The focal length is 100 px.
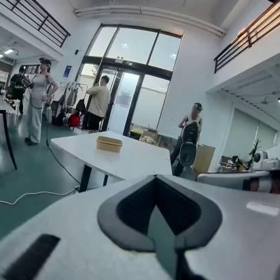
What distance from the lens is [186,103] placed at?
274.9 centimetres

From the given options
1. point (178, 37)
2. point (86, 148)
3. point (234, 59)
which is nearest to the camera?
point (86, 148)

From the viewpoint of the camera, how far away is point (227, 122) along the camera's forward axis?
2.63 m

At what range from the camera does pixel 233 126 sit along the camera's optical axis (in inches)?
104.07

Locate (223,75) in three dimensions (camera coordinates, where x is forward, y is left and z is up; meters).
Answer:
(1.681, -1.968, 1.494)

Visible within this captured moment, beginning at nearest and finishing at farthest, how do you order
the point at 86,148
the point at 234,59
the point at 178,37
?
the point at 86,148 < the point at 234,59 < the point at 178,37

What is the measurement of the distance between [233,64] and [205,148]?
95.46 inches

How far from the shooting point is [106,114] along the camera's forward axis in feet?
10.93

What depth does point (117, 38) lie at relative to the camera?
2845 millimetres

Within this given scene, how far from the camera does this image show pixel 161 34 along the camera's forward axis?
2.57 m

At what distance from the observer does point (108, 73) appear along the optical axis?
312.9 cm

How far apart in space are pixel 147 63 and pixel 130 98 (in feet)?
4.37

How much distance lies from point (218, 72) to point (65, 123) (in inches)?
190.25

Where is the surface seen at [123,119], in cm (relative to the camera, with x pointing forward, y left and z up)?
(332.7, 53.3, 67.6)

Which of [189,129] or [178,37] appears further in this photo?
[178,37]

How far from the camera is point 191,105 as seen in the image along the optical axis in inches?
107.41

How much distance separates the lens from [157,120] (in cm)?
315.7

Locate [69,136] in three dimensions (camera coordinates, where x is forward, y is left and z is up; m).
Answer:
(2.495, 1.891, 0.058)

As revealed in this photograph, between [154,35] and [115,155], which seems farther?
[154,35]

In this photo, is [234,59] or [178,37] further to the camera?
[178,37]

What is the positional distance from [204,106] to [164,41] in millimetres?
2744

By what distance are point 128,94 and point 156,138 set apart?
1750mm

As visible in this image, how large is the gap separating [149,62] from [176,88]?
1.32 metres
